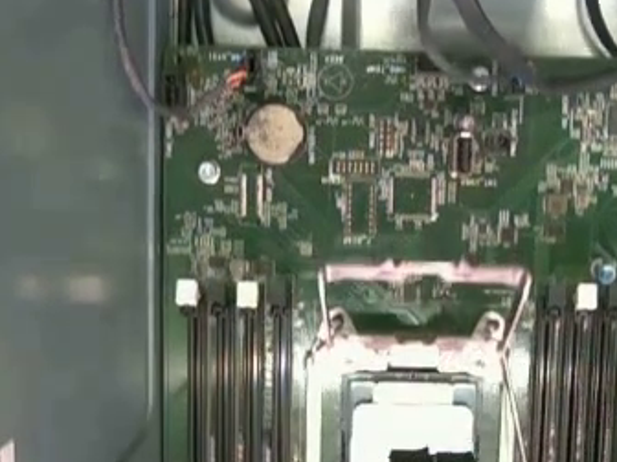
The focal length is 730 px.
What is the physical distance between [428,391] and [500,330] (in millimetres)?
34

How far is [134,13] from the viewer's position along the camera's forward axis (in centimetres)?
23.8

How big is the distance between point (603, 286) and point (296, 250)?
108 mm

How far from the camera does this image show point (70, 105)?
0.193 meters

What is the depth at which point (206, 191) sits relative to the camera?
26.5cm

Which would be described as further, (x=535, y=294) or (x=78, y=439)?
(x=535, y=294)

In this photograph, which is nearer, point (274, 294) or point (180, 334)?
point (274, 294)

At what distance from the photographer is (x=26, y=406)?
0.178m

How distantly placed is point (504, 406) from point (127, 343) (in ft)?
0.439

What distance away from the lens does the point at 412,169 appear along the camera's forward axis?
0.842 ft

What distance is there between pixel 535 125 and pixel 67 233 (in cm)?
15.7

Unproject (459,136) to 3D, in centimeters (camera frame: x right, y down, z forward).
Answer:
(5.1, -3.2, 24.1)

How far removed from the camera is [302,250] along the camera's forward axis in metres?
0.264

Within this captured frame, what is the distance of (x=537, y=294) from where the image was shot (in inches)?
10.08

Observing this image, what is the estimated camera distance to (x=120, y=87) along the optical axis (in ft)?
0.750

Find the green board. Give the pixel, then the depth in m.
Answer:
(412, 176), 0.257 m

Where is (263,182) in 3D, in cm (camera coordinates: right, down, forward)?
(-1.5, -1.8, 26.3)

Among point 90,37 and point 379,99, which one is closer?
point 90,37
